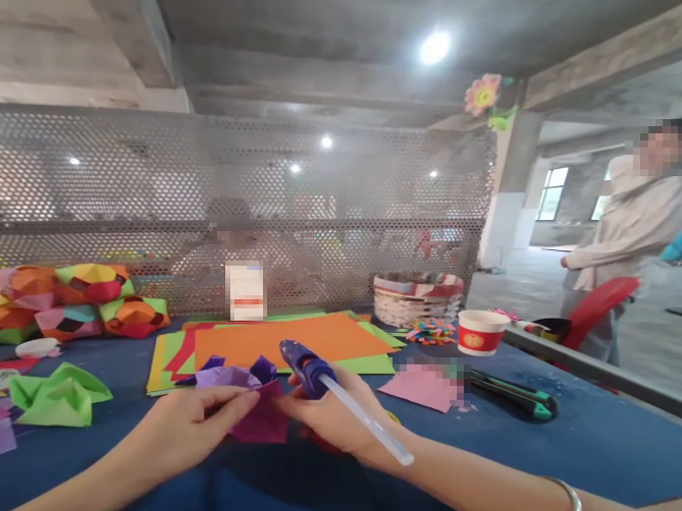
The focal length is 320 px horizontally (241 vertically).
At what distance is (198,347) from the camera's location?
484mm

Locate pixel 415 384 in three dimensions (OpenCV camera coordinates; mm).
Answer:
(94, 219, 388)

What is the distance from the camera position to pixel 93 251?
8.271 ft

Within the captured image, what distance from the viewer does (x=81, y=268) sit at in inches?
19.75

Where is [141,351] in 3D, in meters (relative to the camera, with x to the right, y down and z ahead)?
(-0.334, 0.211, 0.481)

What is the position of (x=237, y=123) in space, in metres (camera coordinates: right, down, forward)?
(-1.654, -2.638, 5.512)

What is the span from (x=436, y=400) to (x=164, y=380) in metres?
0.34

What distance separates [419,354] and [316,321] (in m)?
0.22

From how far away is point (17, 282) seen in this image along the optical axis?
1.502 feet

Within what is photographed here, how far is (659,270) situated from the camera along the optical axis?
1539 mm

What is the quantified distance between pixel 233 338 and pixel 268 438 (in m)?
0.32

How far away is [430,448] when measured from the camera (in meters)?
0.21

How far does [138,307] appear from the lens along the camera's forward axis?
0.53m

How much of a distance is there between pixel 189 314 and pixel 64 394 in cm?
35.7

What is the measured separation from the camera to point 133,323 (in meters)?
0.52

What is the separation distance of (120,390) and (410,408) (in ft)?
1.17

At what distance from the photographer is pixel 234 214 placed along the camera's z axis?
4.499 ft
